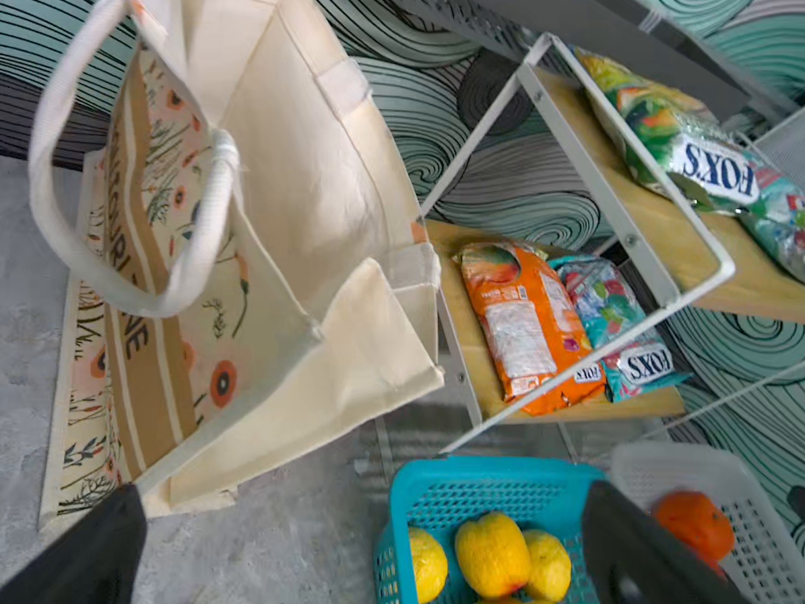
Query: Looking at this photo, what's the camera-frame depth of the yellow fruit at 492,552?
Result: Estimated at 41.0 centimetres.
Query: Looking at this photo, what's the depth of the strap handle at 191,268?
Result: Estimated at 20.6 centimetres.
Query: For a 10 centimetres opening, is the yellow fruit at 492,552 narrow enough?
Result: yes
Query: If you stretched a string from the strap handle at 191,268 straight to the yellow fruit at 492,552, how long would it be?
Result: approx 37.8 centimetres
